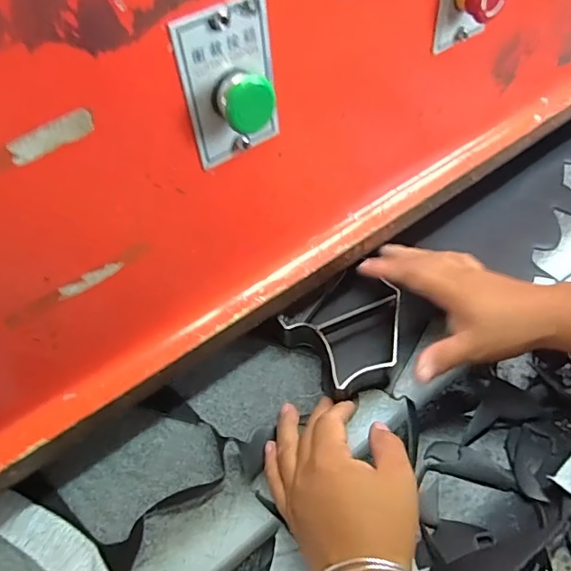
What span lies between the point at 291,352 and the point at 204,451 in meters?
0.114

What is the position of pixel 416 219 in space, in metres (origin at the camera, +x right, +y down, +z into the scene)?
(0.126, -0.064, 0.486)

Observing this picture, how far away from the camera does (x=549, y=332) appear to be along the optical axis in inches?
14.92

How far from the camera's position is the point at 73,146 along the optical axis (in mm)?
266

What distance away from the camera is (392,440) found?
0.356 metres

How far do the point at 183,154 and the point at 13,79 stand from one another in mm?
105

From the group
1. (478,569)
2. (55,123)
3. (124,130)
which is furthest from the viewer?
(478,569)

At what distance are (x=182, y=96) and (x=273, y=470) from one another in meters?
0.269

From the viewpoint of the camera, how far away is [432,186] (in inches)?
19.07

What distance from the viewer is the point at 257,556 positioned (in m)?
0.384

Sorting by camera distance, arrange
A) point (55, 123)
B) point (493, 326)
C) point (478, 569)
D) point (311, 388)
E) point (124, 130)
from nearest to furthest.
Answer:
point (55, 123), point (124, 130), point (478, 569), point (493, 326), point (311, 388)

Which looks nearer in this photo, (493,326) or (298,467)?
(298,467)

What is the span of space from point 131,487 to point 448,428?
267 mm

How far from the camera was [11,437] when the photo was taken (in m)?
0.343

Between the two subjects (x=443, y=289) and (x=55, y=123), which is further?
(x=443, y=289)

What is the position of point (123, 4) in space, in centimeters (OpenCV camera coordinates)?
(-7.7, -13.3, 23.9)

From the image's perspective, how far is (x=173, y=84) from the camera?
280mm

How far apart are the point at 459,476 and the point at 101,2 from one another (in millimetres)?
405

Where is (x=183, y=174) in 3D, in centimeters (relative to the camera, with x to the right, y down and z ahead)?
(-6.5, -7.0, 32.2)

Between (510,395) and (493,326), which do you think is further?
(510,395)

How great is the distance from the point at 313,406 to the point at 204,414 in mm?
91

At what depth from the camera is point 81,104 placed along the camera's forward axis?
254 millimetres

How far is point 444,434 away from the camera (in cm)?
43.4
